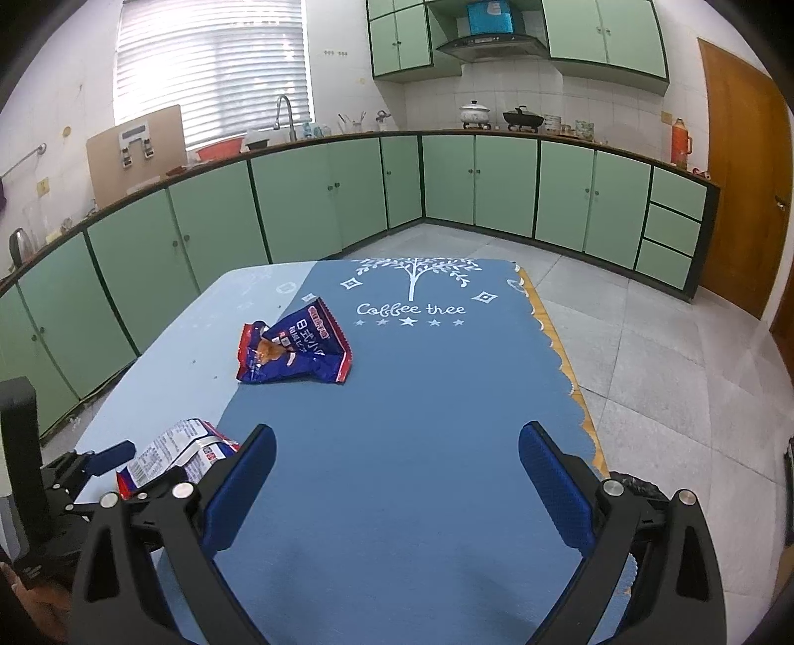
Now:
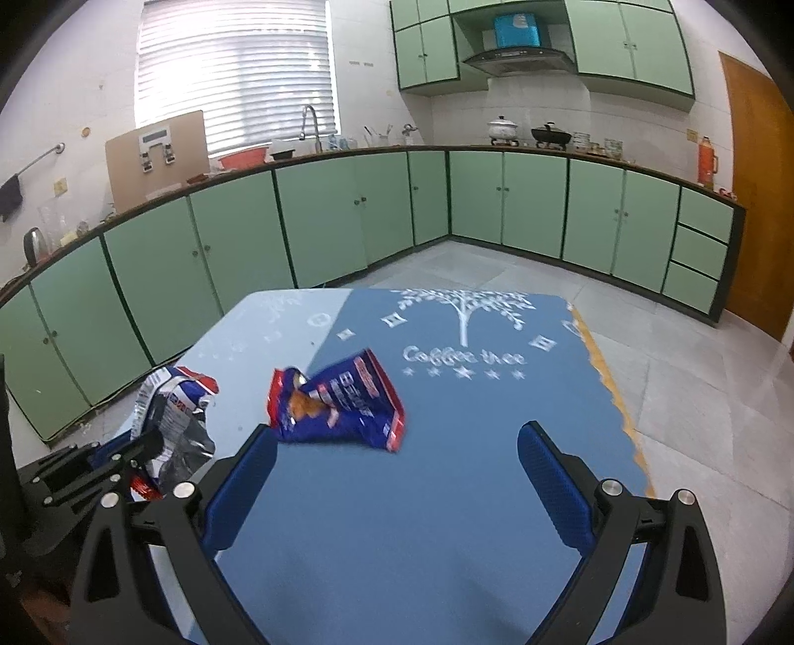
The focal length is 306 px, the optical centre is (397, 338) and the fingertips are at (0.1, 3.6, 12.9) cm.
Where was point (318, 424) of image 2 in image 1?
[279, 365]
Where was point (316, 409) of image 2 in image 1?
[278, 354]
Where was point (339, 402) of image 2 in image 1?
[296, 345]
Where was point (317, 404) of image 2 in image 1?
[279, 350]
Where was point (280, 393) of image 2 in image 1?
[249, 343]
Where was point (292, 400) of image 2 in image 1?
[259, 349]
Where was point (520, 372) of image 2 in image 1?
[460, 321]
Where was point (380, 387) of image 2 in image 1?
[330, 330]
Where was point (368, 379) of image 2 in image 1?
[320, 324]
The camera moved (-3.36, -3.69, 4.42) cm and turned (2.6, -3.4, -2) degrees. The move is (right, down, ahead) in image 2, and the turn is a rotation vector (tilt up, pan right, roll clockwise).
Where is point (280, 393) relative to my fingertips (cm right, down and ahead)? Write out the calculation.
Match in image 1: (249, 343)
Lens distortion: too large to triangulate
Depth ≈ 26.8 cm
Right of the camera ≈ -10.9 cm
Down from the camera ≈ 5.2 cm
Offset = (right, down, depth) - fingertips = (-10.9, 5.2, 26.8) - (0.1, 3.6, 12.9) = (-11.0, 1.6, 13.9) cm
Between the fingers? no
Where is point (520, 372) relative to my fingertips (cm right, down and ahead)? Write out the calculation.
Match in image 1: (460, 321)
Lens distortion: too large to triangulate
Depth ≈ 29.3 cm
Right of the camera ≈ 12.5 cm
Down from the camera ≈ 3.5 cm
Offset = (right, down, depth) - fingertips = (12.5, 3.5, 29.3) - (0.1, 3.6, 12.9) = (12.4, -0.1, 16.4) cm
Between the fingers? no
